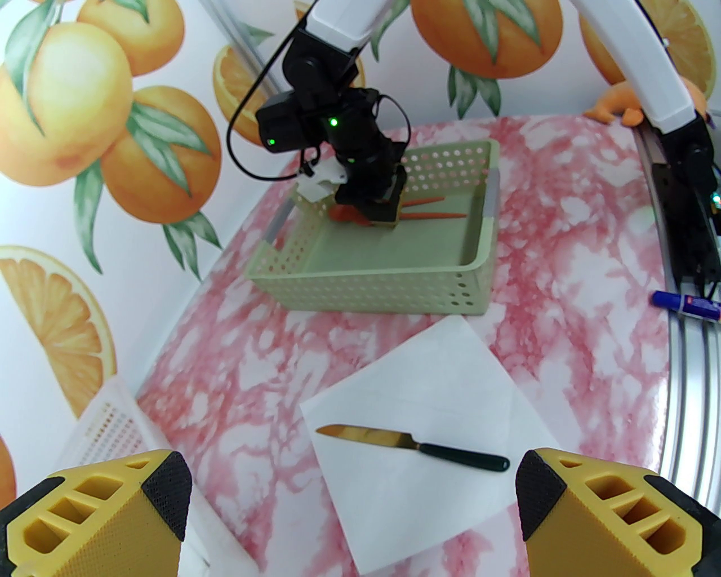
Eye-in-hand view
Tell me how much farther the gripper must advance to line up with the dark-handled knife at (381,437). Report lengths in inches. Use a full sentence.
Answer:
To be level with the dark-handled knife at (381,437), the gripper must still advance 6.8 in.
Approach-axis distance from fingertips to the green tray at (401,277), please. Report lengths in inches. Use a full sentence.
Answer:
The approach depth from the fingertips to the green tray at (401,277) is about 10.1 in.
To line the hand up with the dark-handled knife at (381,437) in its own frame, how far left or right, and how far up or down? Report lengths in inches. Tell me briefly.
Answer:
Go 1.6 in right and 7.5 in down.
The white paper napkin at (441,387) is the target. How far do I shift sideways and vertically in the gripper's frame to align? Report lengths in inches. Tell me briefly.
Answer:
Move 3.9 in right and 6.1 in down.
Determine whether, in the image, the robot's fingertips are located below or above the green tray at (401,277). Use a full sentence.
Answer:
The robot's fingertips appear below the green tray at (401,277) in the image.
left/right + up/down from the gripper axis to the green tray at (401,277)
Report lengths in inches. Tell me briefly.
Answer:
It's 2.5 in right and 2.7 in down.
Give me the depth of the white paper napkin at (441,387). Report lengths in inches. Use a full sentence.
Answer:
The depth at the white paper napkin at (441,387) is 13.5 in.
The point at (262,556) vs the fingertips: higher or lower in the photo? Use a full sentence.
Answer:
The point at (262,556) is lower in the photo.
